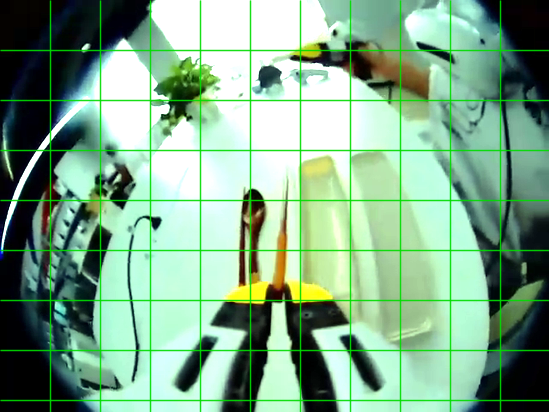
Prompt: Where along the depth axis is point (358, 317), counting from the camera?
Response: 13.4 cm

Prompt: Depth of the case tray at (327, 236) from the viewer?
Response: 19.9 cm

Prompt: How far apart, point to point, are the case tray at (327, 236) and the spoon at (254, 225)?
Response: 9.9 cm

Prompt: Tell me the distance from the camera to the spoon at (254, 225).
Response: 24.2 cm

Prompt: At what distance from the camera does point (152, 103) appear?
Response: 65.4 cm

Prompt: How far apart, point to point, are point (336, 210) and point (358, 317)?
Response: 12.7 cm

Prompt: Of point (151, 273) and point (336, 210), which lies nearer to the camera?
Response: point (336, 210)

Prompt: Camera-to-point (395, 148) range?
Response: 22.7 cm

